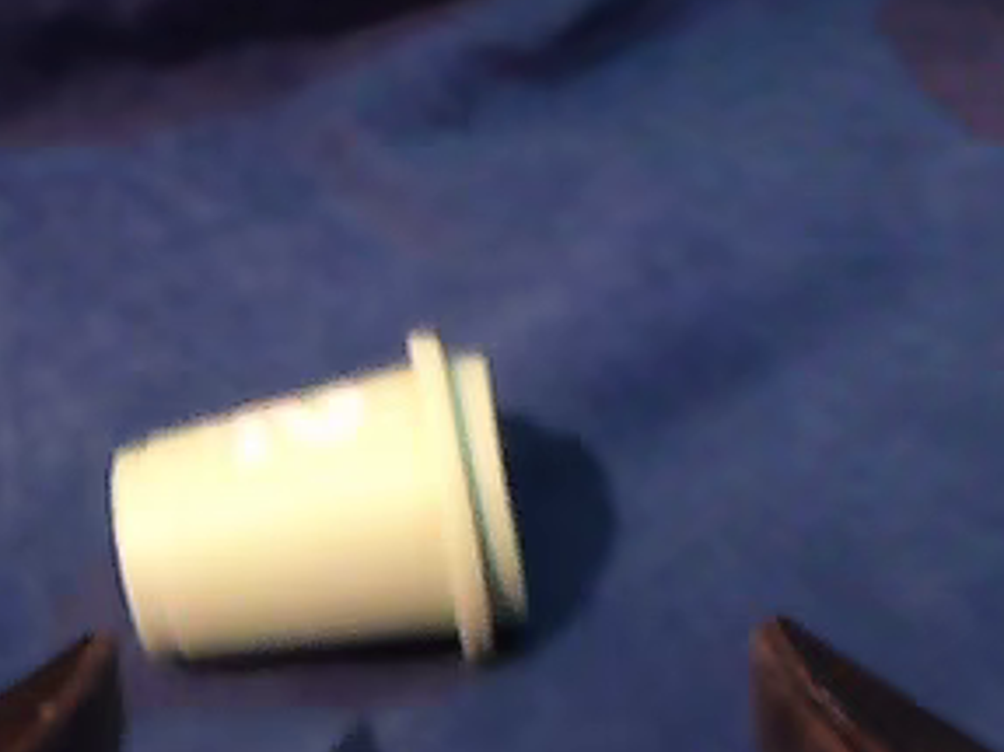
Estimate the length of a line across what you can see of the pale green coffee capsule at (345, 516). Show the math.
Actual size ≈ 4.3 cm
Edge pixels: (116, 557), (508, 487)
Size in pixels = √((508 − 116)² + (557 − 487)²) = 398 px
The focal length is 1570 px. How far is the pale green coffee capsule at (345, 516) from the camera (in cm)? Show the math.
Depth = focal length × actual size / size in pixels = 1570 × 4.3 / 398 = 17.0 cm
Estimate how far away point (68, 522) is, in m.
0.192
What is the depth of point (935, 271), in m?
0.240
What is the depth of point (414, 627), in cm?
17.2
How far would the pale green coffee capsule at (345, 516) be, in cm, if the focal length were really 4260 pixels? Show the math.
Depth = focal length × actual size / size in pixels = 4260 × 4.3 / 398 = 46.0 cm
